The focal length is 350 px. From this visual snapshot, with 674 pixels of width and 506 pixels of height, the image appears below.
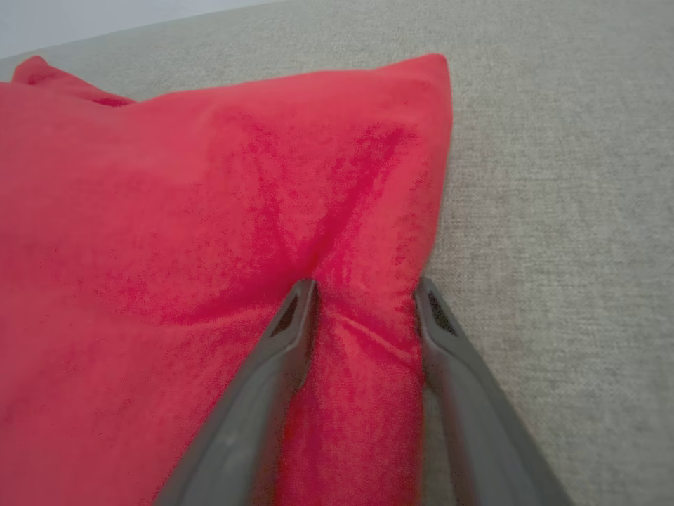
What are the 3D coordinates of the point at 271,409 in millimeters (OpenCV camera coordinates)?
(-14, 32, 70)

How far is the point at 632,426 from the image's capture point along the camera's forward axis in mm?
66

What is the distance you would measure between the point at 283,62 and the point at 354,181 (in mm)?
124

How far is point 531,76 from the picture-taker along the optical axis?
0.137 metres

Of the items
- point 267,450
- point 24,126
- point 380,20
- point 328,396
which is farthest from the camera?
point 380,20

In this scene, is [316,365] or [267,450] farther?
[316,365]

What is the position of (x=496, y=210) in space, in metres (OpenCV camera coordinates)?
(0.050, -0.014, 0.105)

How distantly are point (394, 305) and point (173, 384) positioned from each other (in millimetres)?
64

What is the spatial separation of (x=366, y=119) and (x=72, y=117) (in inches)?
4.54

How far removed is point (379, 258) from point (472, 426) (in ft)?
0.170

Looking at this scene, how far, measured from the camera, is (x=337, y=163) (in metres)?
0.109

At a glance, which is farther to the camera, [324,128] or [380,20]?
[380,20]

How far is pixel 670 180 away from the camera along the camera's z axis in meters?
0.094

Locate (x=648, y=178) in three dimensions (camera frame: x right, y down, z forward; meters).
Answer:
(0.097, -0.024, 0.097)

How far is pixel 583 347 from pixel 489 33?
0.158 metres

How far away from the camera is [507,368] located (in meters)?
0.080

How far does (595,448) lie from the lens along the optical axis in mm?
66

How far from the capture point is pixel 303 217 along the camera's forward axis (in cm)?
11.0

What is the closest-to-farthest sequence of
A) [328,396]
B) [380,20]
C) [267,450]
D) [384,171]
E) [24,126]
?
[267,450] → [328,396] → [384,171] → [24,126] → [380,20]

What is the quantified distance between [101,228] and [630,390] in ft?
0.508

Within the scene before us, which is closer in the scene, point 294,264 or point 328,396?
point 328,396

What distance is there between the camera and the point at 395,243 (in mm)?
100

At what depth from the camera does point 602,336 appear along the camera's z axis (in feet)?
0.254
